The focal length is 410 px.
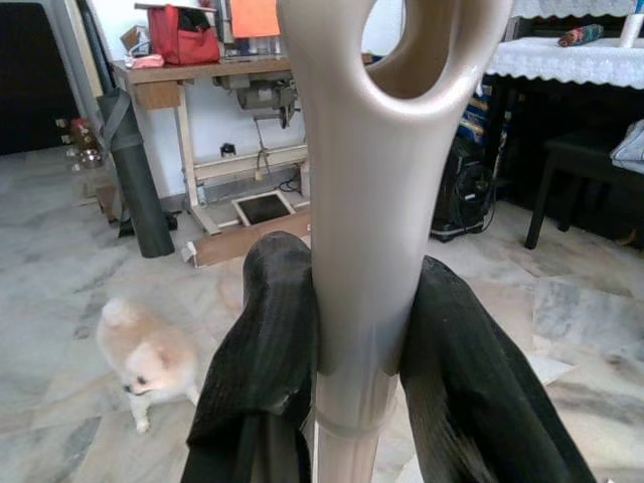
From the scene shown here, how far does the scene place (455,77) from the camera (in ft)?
0.203

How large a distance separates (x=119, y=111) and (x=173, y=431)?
41.10 inches

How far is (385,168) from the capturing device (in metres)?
0.060

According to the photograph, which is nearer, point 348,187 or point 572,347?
point 348,187

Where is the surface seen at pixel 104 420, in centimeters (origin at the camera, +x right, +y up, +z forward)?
(-54.8, -44.6, 99.2)

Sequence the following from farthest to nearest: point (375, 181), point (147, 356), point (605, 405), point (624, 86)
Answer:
1. point (624, 86)
2. point (605, 405)
3. point (147, 356)
4. point (375, 181)

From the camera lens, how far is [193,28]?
1.389m

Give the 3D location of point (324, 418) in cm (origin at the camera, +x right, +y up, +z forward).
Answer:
(-0.1, -4.5, 10.3)

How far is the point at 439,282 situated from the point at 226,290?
142.4 centimetres

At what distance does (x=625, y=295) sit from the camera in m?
1.401

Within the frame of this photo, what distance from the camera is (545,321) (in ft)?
4.228

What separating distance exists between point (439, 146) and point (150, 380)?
0.904 meters

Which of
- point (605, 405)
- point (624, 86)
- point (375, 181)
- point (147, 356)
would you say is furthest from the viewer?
point (624, 86)

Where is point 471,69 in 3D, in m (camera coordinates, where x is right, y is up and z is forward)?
(0.022, 0.026, 0.062)

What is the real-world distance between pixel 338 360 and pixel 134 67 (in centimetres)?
154.0

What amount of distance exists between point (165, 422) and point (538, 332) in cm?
108.0

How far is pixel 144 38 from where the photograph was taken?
153.5cm

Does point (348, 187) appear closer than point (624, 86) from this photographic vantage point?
Yes

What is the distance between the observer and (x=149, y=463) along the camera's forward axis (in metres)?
0.899

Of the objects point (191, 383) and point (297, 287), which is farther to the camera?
point (191, 383)

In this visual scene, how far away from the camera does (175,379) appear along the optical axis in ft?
2.872

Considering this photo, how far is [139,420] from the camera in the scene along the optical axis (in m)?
0.968

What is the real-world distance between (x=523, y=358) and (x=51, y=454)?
3.853 ft
